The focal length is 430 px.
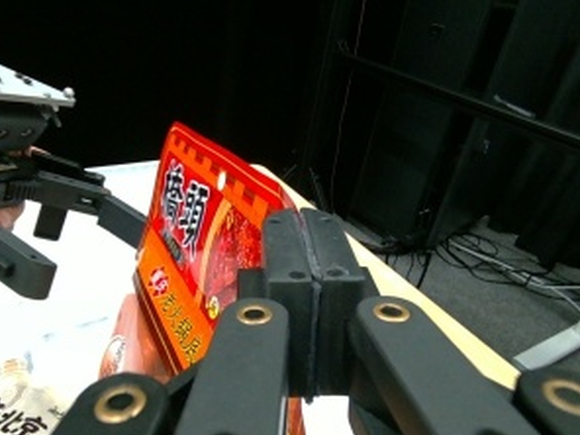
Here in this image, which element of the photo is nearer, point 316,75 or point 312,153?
point 316,75

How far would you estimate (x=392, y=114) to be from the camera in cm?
163.9

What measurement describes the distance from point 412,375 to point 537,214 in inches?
85.79

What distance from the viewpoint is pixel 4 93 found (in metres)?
0.233

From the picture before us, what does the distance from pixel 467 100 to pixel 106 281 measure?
101.0 centimetres

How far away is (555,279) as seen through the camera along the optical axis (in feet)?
6.161

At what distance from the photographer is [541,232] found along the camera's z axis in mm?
1985

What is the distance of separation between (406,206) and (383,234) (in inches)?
6.82

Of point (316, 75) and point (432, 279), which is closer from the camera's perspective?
point (316, 75)

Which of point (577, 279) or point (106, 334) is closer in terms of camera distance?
point (106, 334)

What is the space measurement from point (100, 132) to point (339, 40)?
2.718 ft

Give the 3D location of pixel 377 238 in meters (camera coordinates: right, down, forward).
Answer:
(0.371, 0.088, 1.863)

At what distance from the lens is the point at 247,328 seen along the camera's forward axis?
6.7cm

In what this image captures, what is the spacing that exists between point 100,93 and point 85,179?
88.8 cm

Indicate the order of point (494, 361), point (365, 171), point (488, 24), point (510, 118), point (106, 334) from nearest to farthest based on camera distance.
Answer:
point (106, 334) → point (494, 361) → point (510, 118) → point (488, 24) → point (365, 171)

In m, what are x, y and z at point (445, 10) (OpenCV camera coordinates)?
(0.519, -0.693, 1.449)

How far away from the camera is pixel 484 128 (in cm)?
149.8

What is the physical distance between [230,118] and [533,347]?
124.9cm

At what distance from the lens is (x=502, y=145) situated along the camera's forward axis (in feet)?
5.669

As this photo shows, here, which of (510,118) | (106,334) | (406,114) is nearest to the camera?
(106,334)

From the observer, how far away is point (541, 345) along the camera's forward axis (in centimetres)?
145.0

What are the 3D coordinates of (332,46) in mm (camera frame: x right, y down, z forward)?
(139, -575, 1430)

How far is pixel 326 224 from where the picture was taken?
108mm
